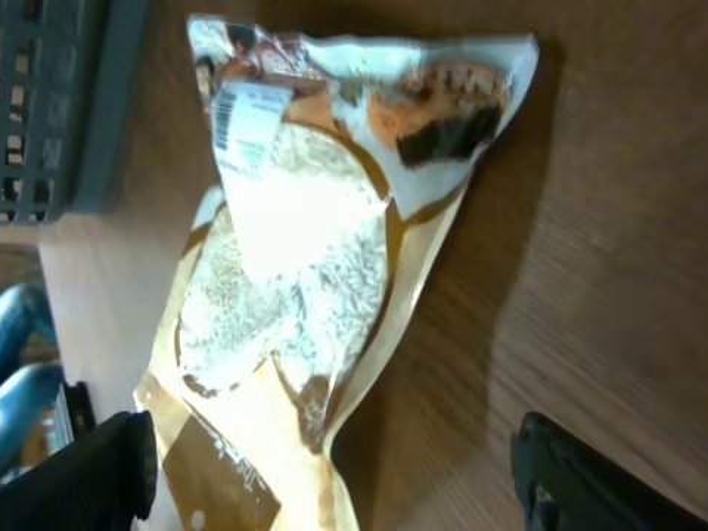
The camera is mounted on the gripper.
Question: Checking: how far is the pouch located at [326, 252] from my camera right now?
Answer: The pouch located at [326, 252] sits 15.9 cm from the camera.

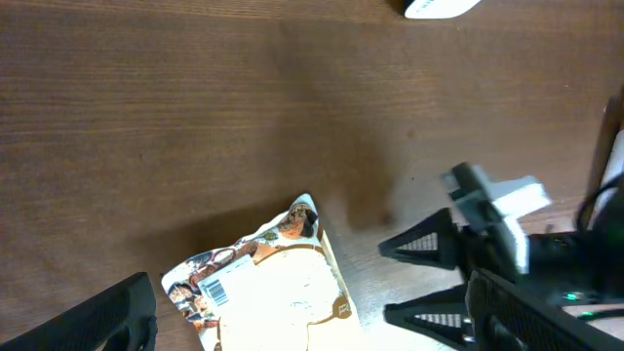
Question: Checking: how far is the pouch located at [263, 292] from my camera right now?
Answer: The pouch located at [263, 292] sits 29.1 cm from the camera.

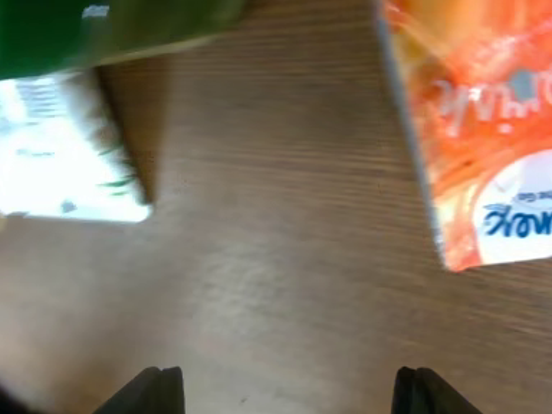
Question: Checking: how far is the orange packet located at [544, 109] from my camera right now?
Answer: The orange packet located at [544, 109] sits 9.6 cm from the camera.

